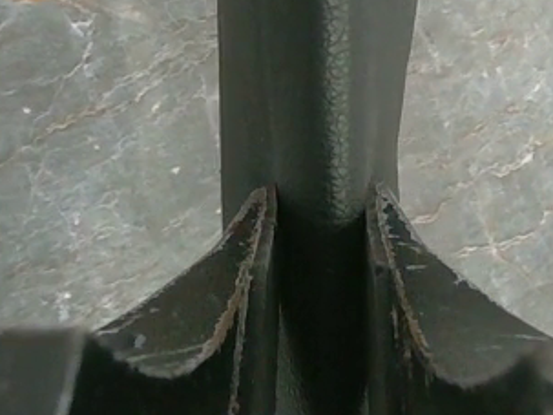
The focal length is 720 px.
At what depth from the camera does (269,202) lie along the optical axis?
0.449 feet

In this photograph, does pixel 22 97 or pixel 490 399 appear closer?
pixel 490 399

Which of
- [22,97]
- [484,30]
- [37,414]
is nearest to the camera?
[37,414]

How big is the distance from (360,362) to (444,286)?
3.7 cm

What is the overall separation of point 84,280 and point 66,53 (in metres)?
0.09

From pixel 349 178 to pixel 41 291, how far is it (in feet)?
0.61

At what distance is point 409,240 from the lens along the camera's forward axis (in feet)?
0.38

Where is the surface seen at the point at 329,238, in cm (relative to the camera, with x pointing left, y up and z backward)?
(-0.9, -0.5, -12.2)

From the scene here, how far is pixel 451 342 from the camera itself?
0.252 ft

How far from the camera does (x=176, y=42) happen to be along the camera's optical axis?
300mm

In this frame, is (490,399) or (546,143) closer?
(490,399)

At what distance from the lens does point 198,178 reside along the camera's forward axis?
305 mm

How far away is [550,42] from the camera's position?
1.398ft

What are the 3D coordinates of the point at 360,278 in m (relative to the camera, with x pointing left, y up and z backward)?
(-0.015, -0.012, -0.125)

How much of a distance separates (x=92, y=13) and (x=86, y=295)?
0.11 meters

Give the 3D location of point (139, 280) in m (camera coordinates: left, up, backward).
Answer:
(0.053, -0.028, -0.293)

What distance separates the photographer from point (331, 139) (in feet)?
0.39

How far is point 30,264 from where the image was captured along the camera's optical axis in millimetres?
272

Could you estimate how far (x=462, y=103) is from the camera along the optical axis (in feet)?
1.26

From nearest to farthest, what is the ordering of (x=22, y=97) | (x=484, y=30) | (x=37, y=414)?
(x=37, y=414), (x=22, y=97), (x=484, y=30)

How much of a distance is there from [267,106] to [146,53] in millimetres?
183

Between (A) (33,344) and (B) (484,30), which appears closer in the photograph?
(A) (33,344)

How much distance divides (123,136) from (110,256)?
4.7 centimetres
